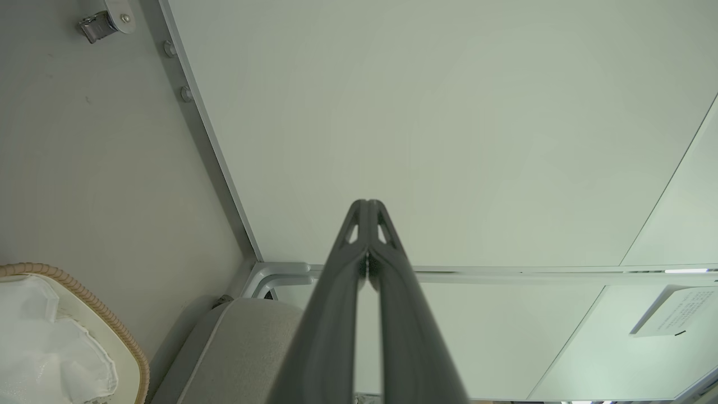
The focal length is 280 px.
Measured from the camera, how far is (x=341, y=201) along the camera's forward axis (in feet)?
1.849

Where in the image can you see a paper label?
(671,317)
